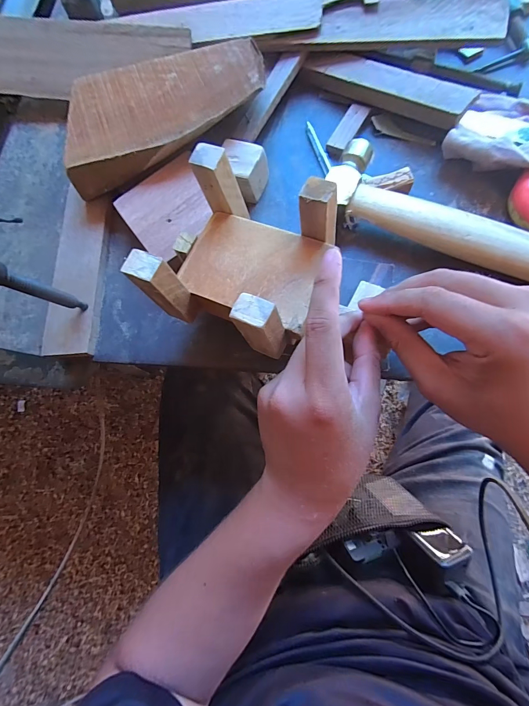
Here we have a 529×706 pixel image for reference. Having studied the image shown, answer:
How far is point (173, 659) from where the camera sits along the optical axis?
0.25m

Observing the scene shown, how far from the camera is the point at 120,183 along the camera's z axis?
0.33 m

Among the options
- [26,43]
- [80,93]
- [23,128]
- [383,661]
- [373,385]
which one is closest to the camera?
[373,385]

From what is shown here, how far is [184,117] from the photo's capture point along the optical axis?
0.30 m

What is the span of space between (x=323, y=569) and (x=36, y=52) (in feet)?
2.08

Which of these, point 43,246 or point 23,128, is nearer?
point 43,246

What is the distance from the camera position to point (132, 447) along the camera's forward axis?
0.97 metres

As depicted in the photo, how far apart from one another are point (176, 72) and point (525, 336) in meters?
0.36

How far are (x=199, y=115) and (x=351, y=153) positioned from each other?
138 millimetres

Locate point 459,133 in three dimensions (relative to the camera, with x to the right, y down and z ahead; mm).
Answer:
(174, -195, 300)

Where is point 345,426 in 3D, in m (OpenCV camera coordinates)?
(0.045, 0.041, 0.189)

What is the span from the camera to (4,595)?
0.83m

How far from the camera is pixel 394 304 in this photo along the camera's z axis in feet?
0.67

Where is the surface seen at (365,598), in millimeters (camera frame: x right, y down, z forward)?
(99, 241, 331)

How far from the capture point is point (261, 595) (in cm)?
24.8

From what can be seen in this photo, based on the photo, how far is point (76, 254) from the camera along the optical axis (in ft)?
1.10

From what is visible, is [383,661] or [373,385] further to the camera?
[383,661]

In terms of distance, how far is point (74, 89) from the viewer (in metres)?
0.33

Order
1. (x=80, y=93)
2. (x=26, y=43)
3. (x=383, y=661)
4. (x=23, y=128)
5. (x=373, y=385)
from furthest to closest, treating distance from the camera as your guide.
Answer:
1. (x=23, y=128)
2. (x=26, y=43)
3. (x=80, y=93)
4. (x=383, y=661)
5. (x=373, y=385)

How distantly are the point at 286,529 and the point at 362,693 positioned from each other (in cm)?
16.7

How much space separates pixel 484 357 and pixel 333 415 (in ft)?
0.27

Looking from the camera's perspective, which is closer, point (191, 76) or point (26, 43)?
point (191, 76)

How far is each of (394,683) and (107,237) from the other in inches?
18.95
